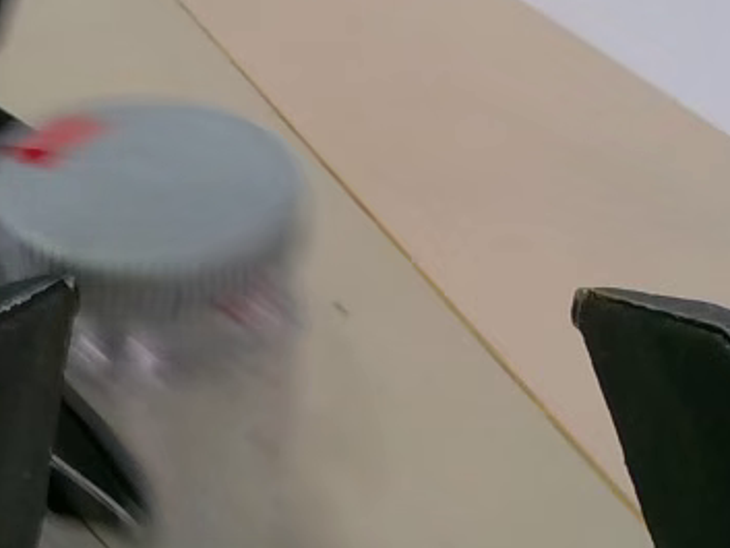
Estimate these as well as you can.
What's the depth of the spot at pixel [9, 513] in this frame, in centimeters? 7.4 cm
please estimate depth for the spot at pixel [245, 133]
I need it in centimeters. 14.7 cm
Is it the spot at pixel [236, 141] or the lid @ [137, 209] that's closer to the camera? the lid @ [137, 209]
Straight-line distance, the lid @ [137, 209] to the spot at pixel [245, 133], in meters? 0.038 m
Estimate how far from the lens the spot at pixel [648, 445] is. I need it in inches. 3.6 in
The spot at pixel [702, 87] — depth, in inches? 25.3 in
